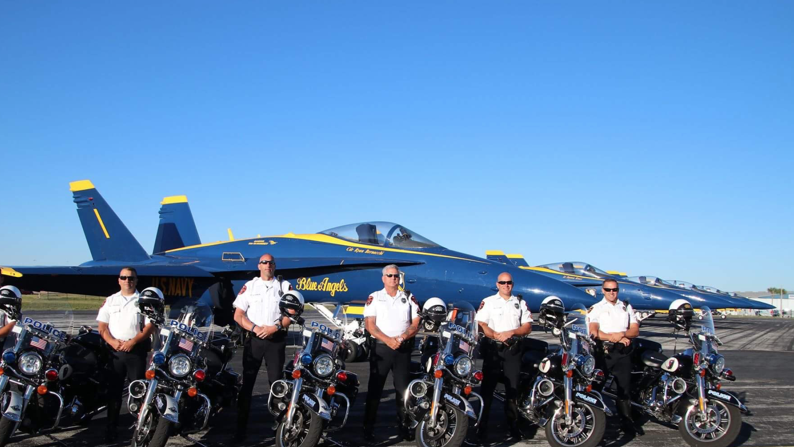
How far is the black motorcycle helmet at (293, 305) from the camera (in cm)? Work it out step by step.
Endpoints: (294, 290), (294, 319)
Actual span: about 28.7 cm
Span in the image = 319 - 290 = 29 px
Focal length: about 610 px
Distance from the camera = focal length * actual span / span in the image = 610 * 28.7 / 29 = 603.7 cm
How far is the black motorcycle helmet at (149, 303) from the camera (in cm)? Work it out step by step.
Endpoints: (154, 286), (154, 323)
Actual span: about 34.1 cm
Span in the image = 323 - 286 = 37 px
Distance from the camera = focal length * actual span / span in the image = 610 * 34.1 / 37 = 562.2 cm
